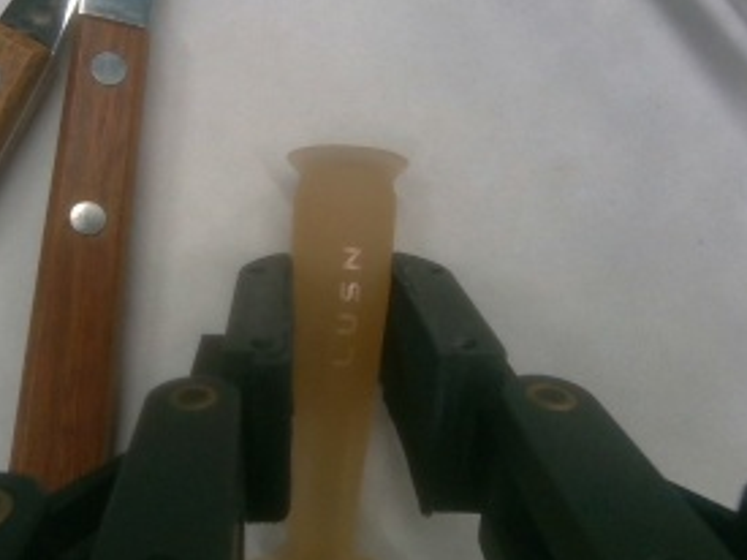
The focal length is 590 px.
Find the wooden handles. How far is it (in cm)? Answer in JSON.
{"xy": [74, 237], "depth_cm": 10.2}
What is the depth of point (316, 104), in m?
0.12
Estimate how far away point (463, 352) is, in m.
0.07
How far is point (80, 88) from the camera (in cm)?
10.4
